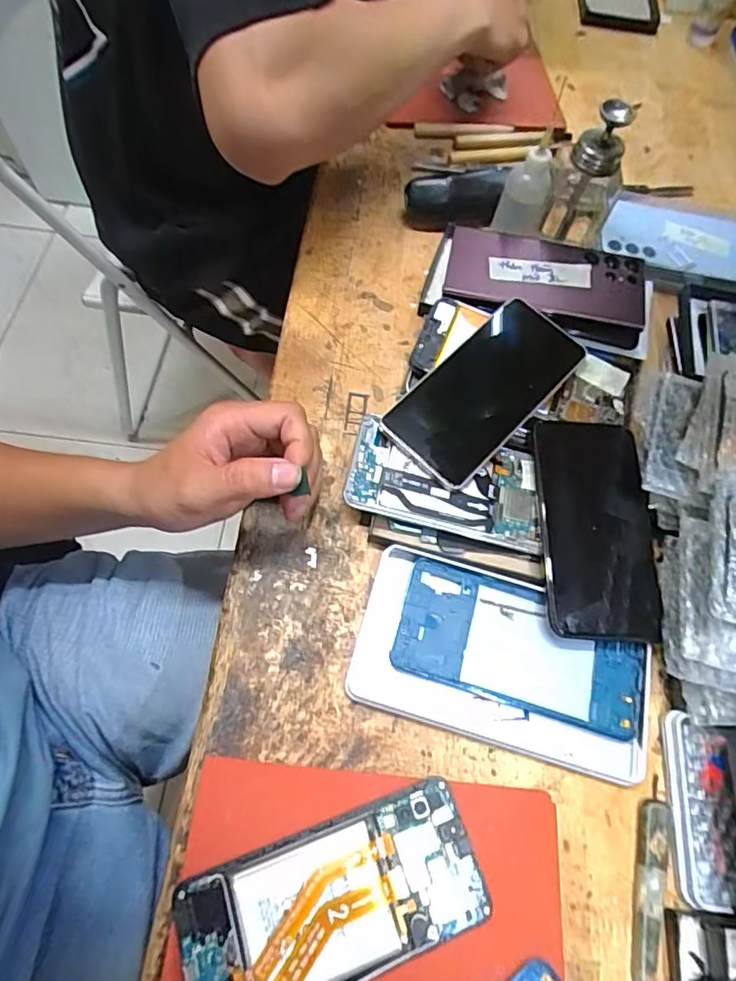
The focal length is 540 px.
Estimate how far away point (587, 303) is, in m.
0.450
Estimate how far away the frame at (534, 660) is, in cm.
34.9
